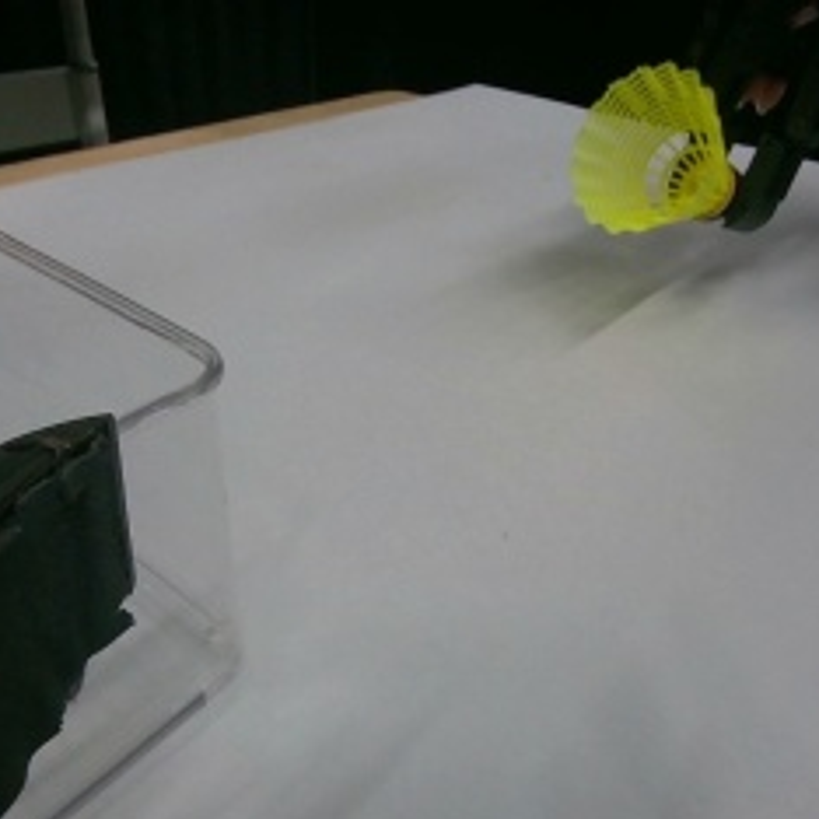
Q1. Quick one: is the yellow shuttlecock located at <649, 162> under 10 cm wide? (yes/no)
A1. Yes.

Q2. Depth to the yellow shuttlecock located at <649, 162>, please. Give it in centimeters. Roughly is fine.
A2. 31 cm.

